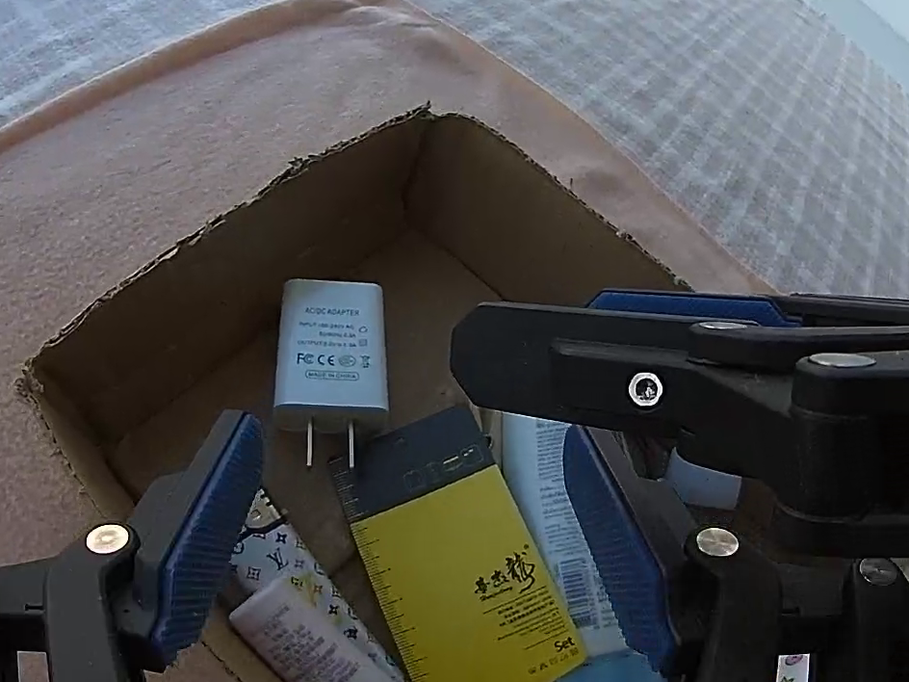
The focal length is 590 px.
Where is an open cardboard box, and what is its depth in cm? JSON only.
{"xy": [217, 223], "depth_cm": 15.9}
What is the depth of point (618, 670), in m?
0.133
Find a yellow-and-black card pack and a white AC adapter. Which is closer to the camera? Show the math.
Yellow-and-black card pack: at (459, 581), depth ≈ 15.5 cm
White AC adapter: at (329, 354), depth ≈ 18.2 cm
Compare the depths: 15.5 < 18.2
Closer: yellow-and-black card pack
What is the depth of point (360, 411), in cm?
17.4
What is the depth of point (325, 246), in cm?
21.0
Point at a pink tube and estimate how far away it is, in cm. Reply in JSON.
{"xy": [324, 667], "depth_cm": 12.4}
